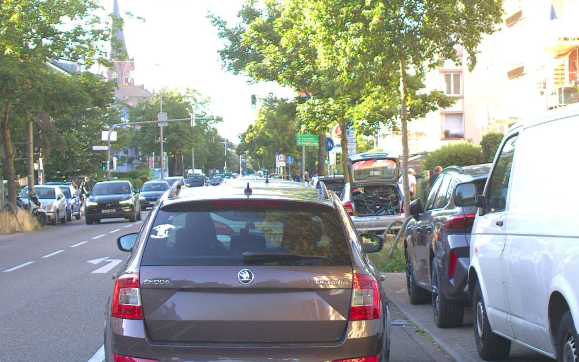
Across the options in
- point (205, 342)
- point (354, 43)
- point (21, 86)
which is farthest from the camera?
point (21, 86)

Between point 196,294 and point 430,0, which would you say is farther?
point 430,0

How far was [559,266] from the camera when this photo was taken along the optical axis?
9.18 meters

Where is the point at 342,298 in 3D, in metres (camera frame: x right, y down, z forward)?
(0.29, 0.65, 8.12)

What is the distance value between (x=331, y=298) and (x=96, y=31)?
38.8 m

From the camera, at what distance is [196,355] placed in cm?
801

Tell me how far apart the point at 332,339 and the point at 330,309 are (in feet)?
0.54

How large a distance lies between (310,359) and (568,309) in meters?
2.01

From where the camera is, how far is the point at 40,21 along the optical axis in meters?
45.0

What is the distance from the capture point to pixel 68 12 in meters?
44.6

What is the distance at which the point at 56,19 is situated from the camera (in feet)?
166

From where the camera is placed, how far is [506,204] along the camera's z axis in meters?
11.5

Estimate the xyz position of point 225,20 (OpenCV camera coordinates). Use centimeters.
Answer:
(-248, -616, 5656)

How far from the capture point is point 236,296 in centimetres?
784

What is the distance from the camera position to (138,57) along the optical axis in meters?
46.7

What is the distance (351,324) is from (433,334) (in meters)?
6.30

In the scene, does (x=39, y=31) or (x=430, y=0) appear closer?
(x=430, y=0)

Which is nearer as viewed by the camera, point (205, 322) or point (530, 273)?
point (205, 322)

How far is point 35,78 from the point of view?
4368cm

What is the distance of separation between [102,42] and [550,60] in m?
24.8

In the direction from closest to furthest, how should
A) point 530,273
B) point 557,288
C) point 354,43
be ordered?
point 557,288 → point 530,273 → point 354,43

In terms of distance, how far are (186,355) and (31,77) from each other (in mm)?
36118

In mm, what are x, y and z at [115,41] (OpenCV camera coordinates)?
(-5383, -4290, 45267)
